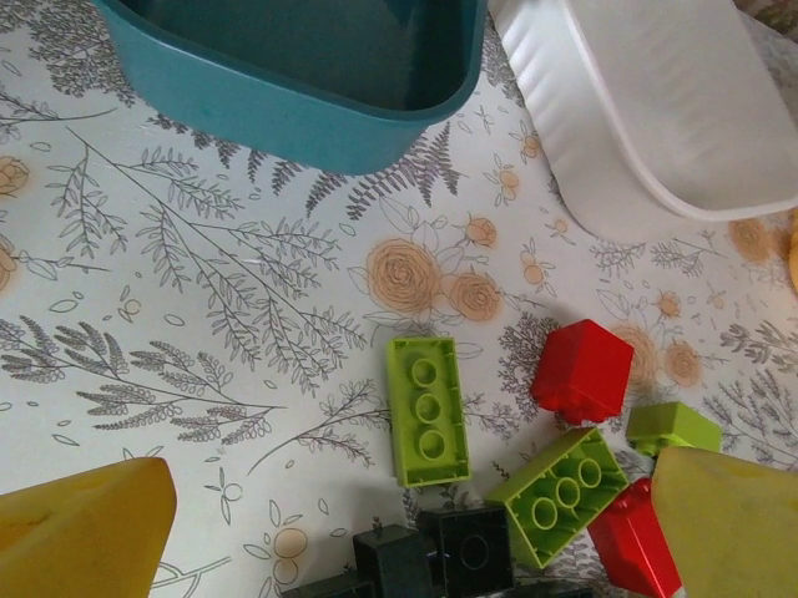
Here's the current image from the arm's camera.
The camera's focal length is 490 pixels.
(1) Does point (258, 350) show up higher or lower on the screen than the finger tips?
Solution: higher
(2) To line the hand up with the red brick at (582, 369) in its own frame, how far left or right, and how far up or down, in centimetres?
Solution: right 8.3 cm / down 5.8 cm
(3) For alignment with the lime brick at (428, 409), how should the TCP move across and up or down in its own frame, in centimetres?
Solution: right 0.9 cm / down 6.8 cm
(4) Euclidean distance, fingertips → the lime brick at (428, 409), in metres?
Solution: 0.127 m
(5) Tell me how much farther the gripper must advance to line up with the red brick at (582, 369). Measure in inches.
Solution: 4.9 in
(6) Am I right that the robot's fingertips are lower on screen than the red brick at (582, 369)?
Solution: yes
